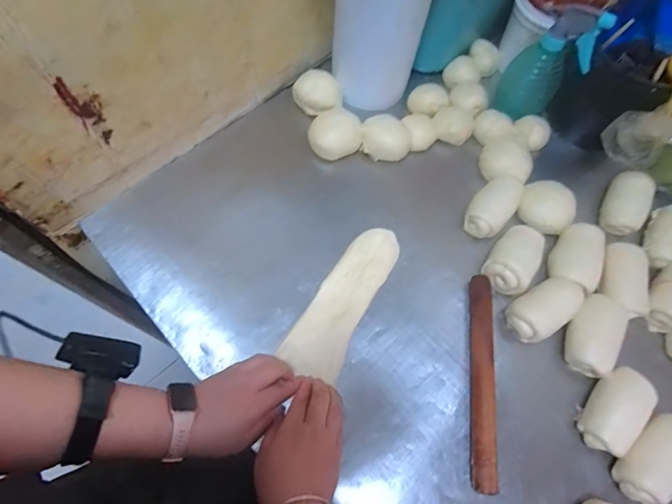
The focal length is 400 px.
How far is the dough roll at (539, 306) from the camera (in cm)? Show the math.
Endpoints: (513, 331), (578, 284)
Physical size ≈ 10.2 cm
Apparent size = √((578 - 513)² + (331 - 284)²) = 80 px
Distance = focal length × physical size / apparent size = 400 × 10.2 / 80 = 51.0 cm
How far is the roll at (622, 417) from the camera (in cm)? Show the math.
Endpoints: (639, 372), (593, 448)
Physical size ≈ 10.4 cm
Apparent size = √((639 - 593)² + (448 - 372)²) = 89 px
Distance = focal length × physical size / apparent size = 400 × 10.4 / 89 = 46.7 cm
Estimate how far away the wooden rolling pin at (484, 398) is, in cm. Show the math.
Endpoints: (477, 275), (484, 494)
Physical size ≈ 25.9 cm
Apparent size = √((484 - 477)² + (494 - 275)²) = 219 px
Distance = focal length × physical size / apparent size = 400 × 25.9 / 219 = 47.3 cm
